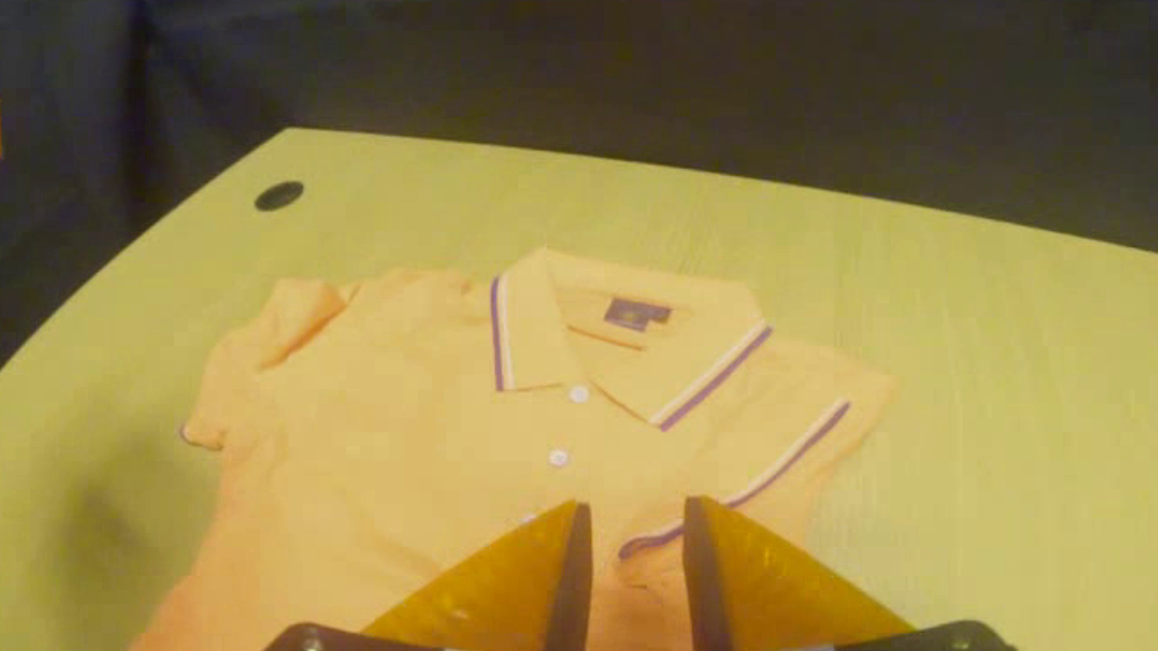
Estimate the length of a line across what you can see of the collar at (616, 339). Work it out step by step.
Real span: about 15.6 cm
Edge pixels: (492, 317), (742, 363)
Span in pixels = sqrt((742 - 492)^2 + (363 - 317)^2) = 254 px
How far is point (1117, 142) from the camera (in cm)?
36.5
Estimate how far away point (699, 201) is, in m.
0.502
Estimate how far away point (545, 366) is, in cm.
33.2
